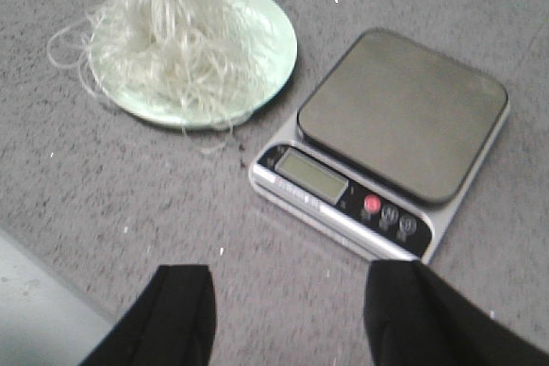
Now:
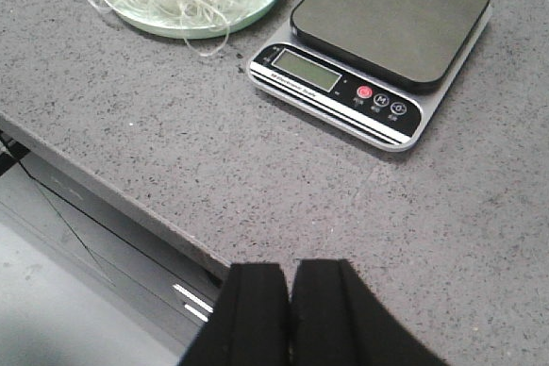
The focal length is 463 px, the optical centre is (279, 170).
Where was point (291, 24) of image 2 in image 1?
[298, 124]
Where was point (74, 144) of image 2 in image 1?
[65, 254]
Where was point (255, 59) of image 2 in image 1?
[258, 161]
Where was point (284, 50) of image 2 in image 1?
[289, 152]
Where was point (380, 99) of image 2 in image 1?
[389, 214]
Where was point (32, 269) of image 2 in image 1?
[30, 284]
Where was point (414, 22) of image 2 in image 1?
[427, 123]
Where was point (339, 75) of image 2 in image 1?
[345, 184]
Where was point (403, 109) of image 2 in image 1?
[412, 227]
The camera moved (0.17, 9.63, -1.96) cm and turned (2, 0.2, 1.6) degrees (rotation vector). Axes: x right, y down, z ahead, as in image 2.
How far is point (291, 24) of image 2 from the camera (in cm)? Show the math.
In image 1: (298, 124)
Lens distortion: small
With the camera's turn undone = (298, 124) rotated by (-2, -0.2, -1.6) degrees = (295, 140)
Disparity in y = 140 - 24 = 116 px
Pixels from centre = 140 - 170 = -30 px
Depth = (focal length * move down - pixels from centre * move ahead) / disparity = (463 * 9.63 - (-30) * (-1.96)) / 116 = (4458.69 - 58.8) / 116 = 4399.89 / 116 = 37.9 cm
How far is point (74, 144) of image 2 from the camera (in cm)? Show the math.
In image 1: (65, 254)
Lens distortion: small
With the camera's turn undone = (65, 254) rotated by (-2, -0.2, -1.6) degrees = (64, 277)
Disparity in y = 277 - 144 = 133 px
Pixels from centre = 277 - 170 = 107 px
Depth = (focal length * move down - pixels from centre * move ahead) / disparity = (463 * 9.63 - 107 * (-1.96)) / 133 = (4458.69 - (-209.72)) / 133 = 4668.41 / 133 = 35.1 cm
